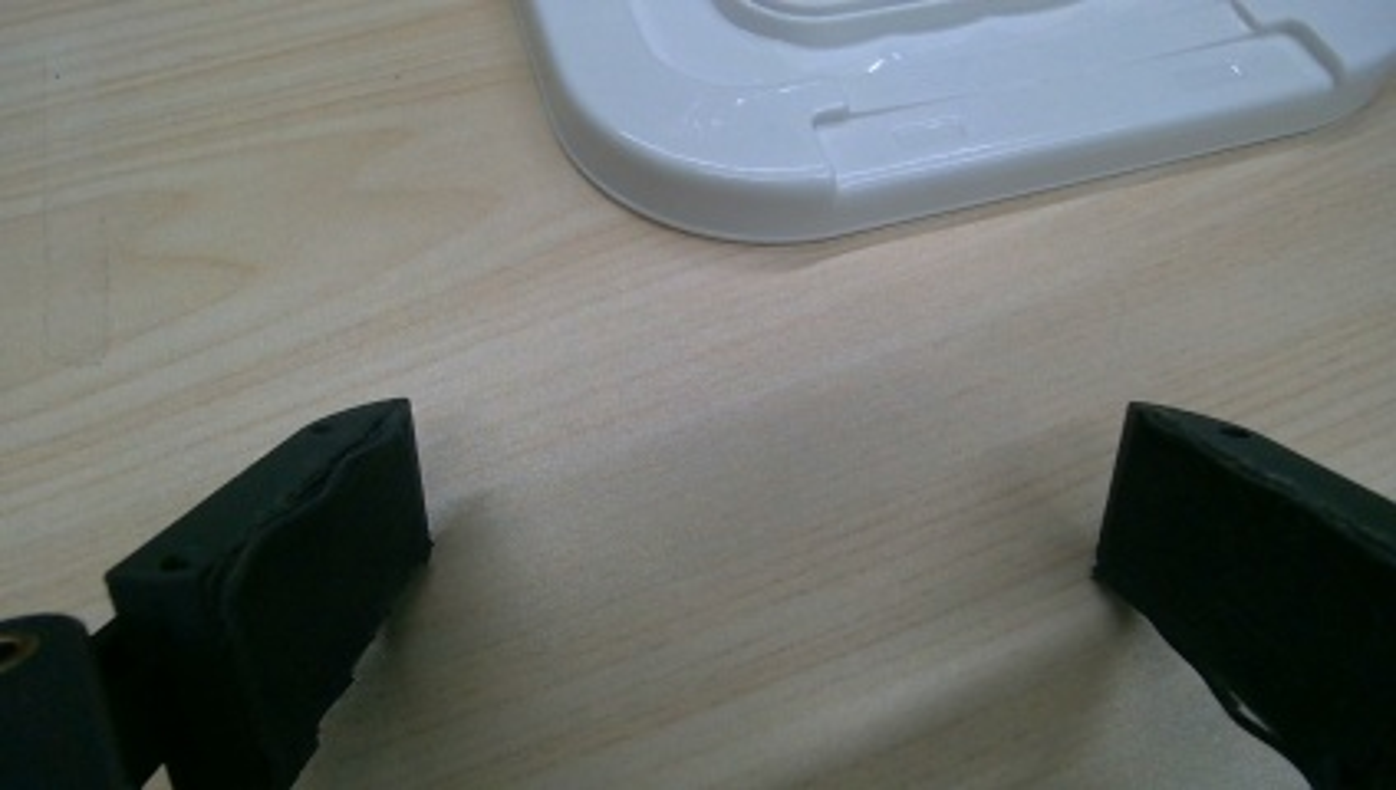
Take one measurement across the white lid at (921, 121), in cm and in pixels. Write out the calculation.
Real size ~ 14.1 cm
Edge pixels: (554, 121), (1331, 121)
Size in pixels = 1331 - 554 = 777 px
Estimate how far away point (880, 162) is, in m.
0.115
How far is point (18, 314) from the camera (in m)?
0.117
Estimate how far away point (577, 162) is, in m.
0.127
